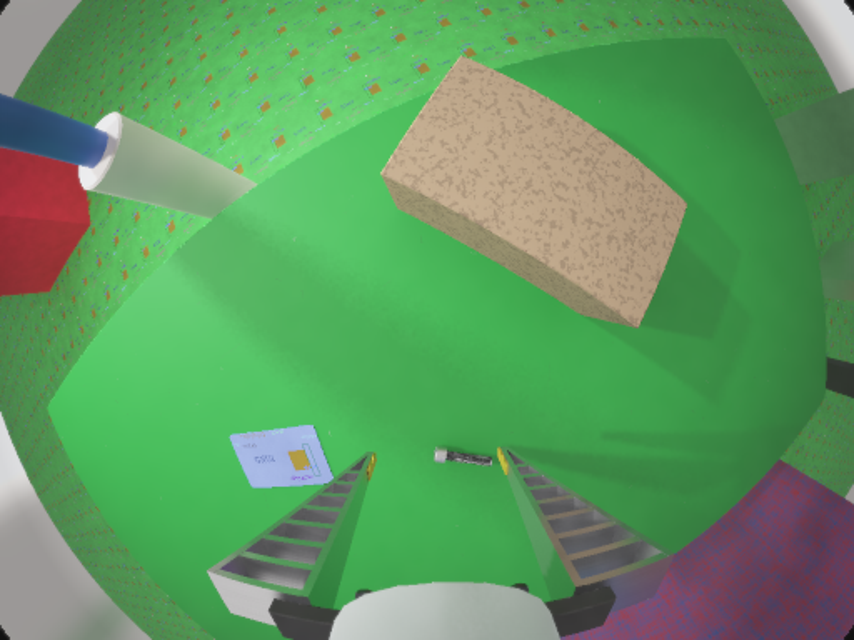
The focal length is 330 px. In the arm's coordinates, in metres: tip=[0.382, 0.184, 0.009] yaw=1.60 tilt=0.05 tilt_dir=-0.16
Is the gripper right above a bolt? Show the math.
Bolt: at (459, 455)
Spot straight below the gripper: (436, 416)
Error right in the picture: about 0.015 m
Error up in the picture: about -0.029 m
Picture right, in the arm's axes = (cos(yaw), sin(yaw)) = (cos(1.60), sin(1.60)) = (-0.029, 1.000)
Picture up, in the arm's axes = (-sin(yaw), cos(yaw)) = (-1.000, -0.029)
Move = error right * picture right + error up * picture up = 0.015 * (-0.029, 1.000) + (-0.029) * (-1.000, -0.029) = (0.029, 0.016) m
Target = tip + move = (0.382, 0.184) + (0.029, 0.016) = (0.411, 0.200) m
Distance to move = sqrt(0.029^2 + 0.016^2) = 0.033 m
Lined up (within 0.02 m)? 0.033 >= 0.02, so no
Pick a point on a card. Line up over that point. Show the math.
Card: at (282, 457)
Spot straight below the gripper: (436, 416)
Error right in the picture: about -0.127 m
Error up in the picture: about -0.038 m
Picture right, in the arm's axes = (cos(yaw), sin(yaw)) = (cos(1.60), sin(1.60)) = (-0.029, 1.000)
Picture up, in the arm's axes = (-sin(yaw), cos(yaw)) = (-1.000, -0.029)
Move = error right * picture right + error up * picture up = -0.127 * (-0.029, 1.000) + (-0.038) * (-1.000, -0.029) = (0.042, -0.126) m
Target = tip + move = (0.382, 0.184) + (0.042, -0.126) = (0.424, 0.058) m
Distance to move = sqrt(0.042^2 + (-0.126)^2) = 0.133 m
Lined up to begin with (within 0.02 m)? 0.133 >= 0.02, so no
